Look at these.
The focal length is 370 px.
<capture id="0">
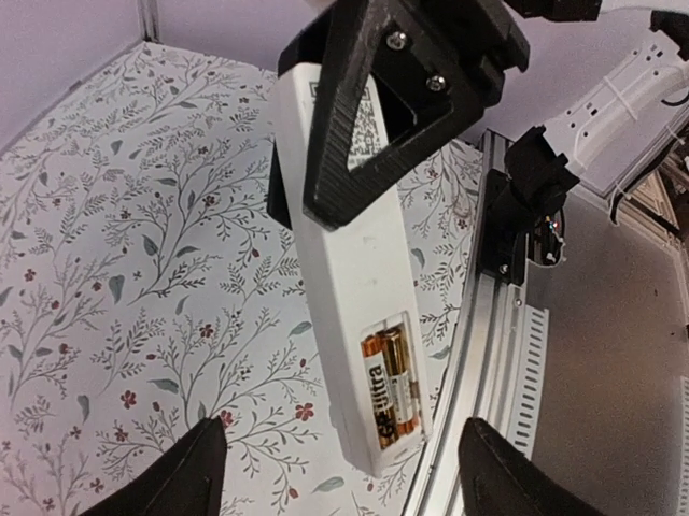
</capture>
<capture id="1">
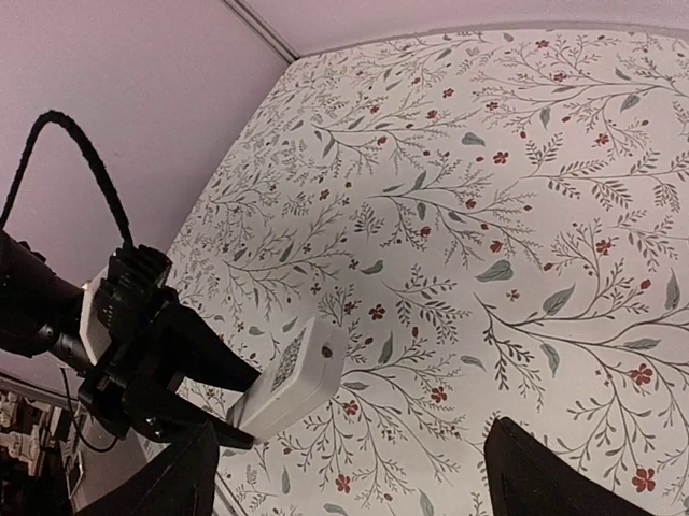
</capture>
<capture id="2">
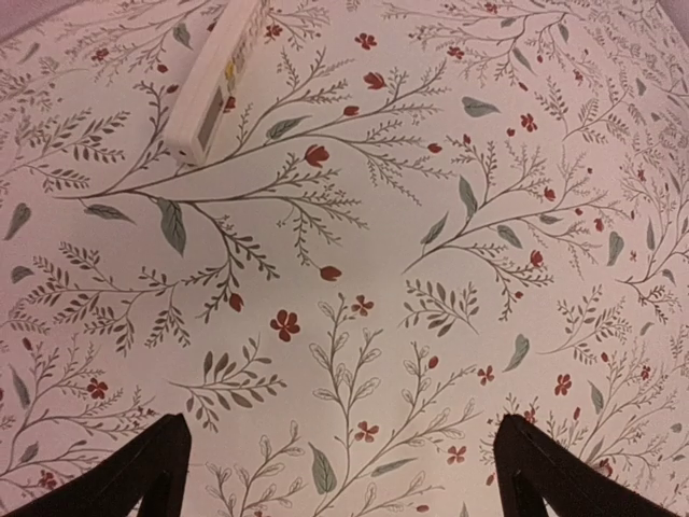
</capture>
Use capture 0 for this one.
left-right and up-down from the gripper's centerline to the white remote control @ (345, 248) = Right: 0cm; up: 4cm.
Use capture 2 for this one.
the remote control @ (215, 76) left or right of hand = Left.
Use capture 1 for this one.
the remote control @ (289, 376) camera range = 15cm.
